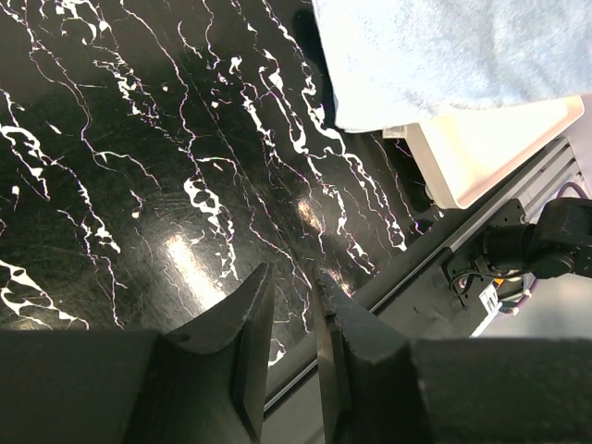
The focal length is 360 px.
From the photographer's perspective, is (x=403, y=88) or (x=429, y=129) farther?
(x=429, y=129)

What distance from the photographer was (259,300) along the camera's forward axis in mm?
99

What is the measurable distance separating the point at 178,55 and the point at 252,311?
13.53 inches

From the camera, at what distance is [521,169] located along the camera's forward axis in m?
0.60

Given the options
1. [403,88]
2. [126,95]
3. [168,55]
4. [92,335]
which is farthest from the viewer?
[403,88]

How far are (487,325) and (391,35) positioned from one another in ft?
1.35

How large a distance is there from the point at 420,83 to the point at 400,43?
0.157 feet

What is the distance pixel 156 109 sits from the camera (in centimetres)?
34.2

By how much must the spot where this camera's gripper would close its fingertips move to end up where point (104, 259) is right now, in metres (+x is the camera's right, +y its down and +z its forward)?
(-0.165, 0.010, 0.161)

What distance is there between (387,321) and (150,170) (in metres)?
0.32

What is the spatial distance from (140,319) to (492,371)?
0.33 meters

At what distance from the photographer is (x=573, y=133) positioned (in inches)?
25.72

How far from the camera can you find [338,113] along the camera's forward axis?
420mm

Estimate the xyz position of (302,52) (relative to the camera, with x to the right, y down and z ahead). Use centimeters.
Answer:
(0.5, -20.3, 42.1)

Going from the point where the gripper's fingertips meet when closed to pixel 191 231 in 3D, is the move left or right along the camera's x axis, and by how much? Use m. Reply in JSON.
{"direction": "left", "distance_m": 0.099}

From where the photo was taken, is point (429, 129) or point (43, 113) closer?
point (43, 113)

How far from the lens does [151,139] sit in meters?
0.34

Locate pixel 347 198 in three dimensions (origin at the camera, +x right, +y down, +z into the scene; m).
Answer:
(0.059, -0.032, 0.430)

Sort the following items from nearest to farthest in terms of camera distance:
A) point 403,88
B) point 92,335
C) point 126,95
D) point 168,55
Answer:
point 92,335 < point 126,95 < point 168,55 < point 403,88

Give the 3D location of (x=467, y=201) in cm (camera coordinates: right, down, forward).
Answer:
(21.5, -3.1, 45.4)

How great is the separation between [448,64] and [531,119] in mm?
291

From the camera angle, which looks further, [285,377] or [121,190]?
[285,377]

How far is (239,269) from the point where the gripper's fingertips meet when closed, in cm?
22.2

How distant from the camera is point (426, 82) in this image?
39.7 centimetres

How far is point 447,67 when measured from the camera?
1.263 feet

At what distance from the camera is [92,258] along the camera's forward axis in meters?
0.31

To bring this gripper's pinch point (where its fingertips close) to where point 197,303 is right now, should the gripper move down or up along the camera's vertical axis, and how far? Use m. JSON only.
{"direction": "down", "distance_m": 0.055}
